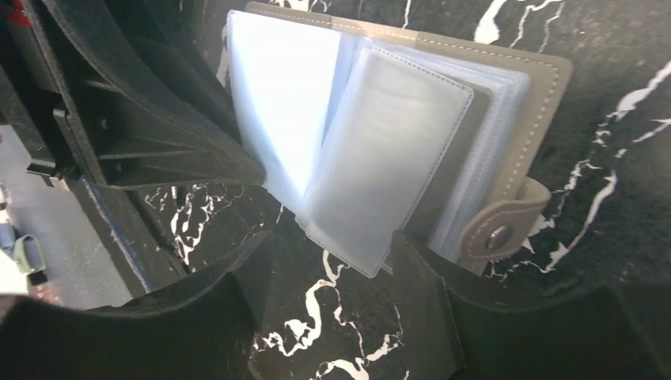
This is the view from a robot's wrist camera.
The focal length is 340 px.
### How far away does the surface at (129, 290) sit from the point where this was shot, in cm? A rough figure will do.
43

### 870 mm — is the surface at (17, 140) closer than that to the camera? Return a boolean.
true

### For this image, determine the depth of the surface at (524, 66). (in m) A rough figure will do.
0.12

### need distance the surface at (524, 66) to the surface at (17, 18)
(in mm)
170

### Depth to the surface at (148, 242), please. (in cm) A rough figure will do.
36

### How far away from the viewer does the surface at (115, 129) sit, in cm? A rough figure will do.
15

